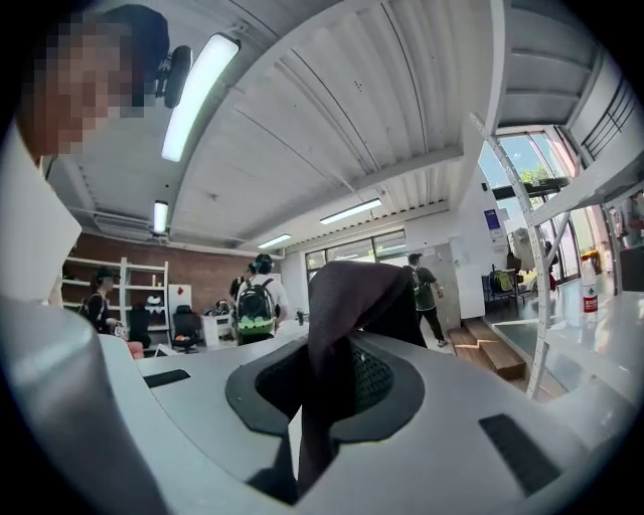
farther item, the point at (249,218) vs the point at (438,330) = point at (249,218)
the point at (191,258) depth from viewpoint (meters) = 3.39
additional distance the point at (226,332) beyond the point at (458,279) (meters) = 1.04
